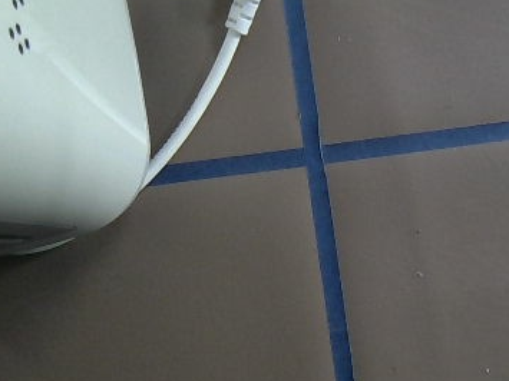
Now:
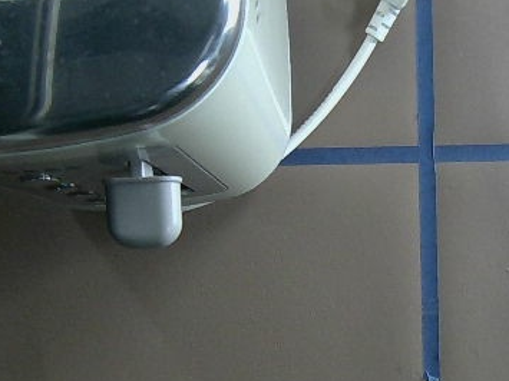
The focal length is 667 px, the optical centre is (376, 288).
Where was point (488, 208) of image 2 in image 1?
[389, 208]
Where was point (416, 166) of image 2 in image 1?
[304, 171]
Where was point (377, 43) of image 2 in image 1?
[241, 37]
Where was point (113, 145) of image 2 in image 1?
out of view
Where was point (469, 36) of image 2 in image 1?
[347, 17]
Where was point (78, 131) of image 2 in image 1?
out of view
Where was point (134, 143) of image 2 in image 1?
out of view
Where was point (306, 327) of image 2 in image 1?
[203, 361]
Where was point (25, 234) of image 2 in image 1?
out of view
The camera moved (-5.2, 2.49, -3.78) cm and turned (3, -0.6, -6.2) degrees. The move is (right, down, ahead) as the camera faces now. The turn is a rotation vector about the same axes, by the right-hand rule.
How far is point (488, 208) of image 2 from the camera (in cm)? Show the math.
In image 1: (389, 208)
Lens distortion: small
Without the rotation = (389, 208) rotated by (-3, 0.6, 6.2) degrees = (403, 245)
Shift in x = 403 - 488 = -85 px
Pixels from centre = 403 - 376 = 27 px
Depth = (focal length · move right - pixels from centre · move ahead) / shift = (667 · (-5.2) - 27 · (-3.78)) / (-85) = (-3468.4 - (-102.06)) / (-85) = -3366.34 / (-85) = 39.6 cm
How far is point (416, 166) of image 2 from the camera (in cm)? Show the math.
In image 1: (304, 171)
Lens distortion: small
Without the rotation = (304, 171) rotated by (-3, 0.6, 6.2) degrees = (323, 200)
Shift in x = 323 - 416 = -93 px
Pixels from centre = 323 - 376 = -53 px
Depth = (focal length · move right - pixels from centre · move ahead) / shift = (667 · (-5.2) - (-53) · (-3.78)) / (-93) = (-3468.4 - 200.34) / (-93) = -3668.74 / (-93) = 39.4 cm
